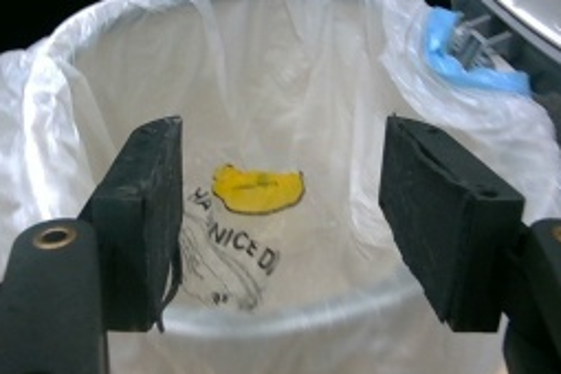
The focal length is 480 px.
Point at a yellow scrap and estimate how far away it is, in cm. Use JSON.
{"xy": [256, 188], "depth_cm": 29.4}
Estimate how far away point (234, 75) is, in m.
0.303
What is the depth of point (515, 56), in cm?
21.9
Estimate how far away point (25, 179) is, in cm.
16.4
